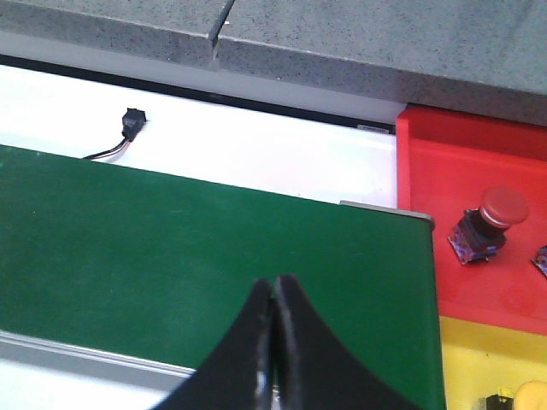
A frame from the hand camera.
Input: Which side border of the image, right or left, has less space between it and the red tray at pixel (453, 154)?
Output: Right
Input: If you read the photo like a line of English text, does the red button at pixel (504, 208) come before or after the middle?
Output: After
